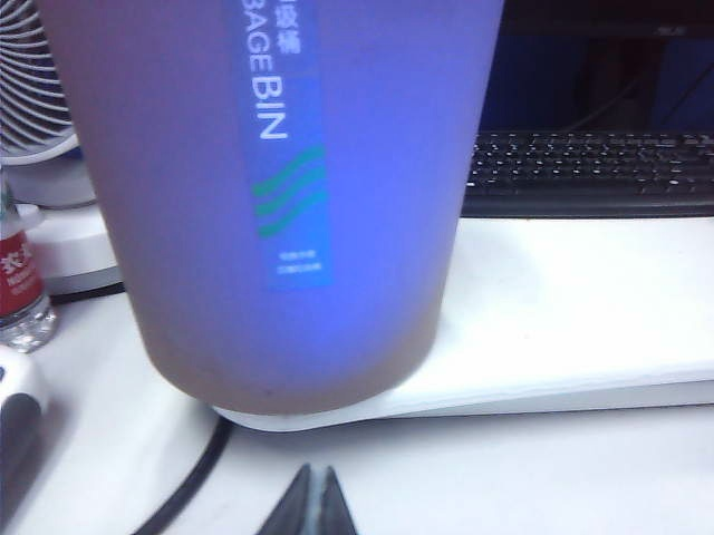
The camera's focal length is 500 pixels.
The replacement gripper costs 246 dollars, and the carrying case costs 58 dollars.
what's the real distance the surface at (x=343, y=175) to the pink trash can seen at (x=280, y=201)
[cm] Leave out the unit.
2.3
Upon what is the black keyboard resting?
A white raised surface
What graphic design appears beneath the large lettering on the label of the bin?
The label bears green wavy stripes.
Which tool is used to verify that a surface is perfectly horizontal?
A spirit level
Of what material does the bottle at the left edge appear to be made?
The bottle appears to be made of clear plastic.
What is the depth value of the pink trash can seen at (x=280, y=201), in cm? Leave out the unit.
17.2
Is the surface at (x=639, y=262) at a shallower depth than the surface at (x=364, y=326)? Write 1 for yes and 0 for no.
0
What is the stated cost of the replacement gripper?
246 dollars
